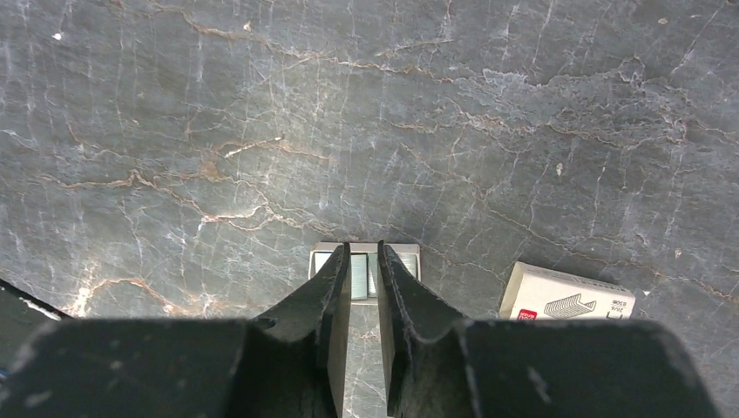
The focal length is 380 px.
How much distance separates the camera from point column 172, row 53? About 0.193 m
How far away from the viewer does point column 219, row 327 sit? About 0.034 m
how far away is point column 680, row 228 from the camera in this shot About 0.182 m
Estimate the camera's range to point column 597, row 53. About 0.169 m
Can you tell if point column 140, row 154 is more than 0.1 m away from the camera? Write 1 for yes and 0 for no. 1
how far is point column 680, row 228 from point column 172, row 53 in real life About 0.269 m
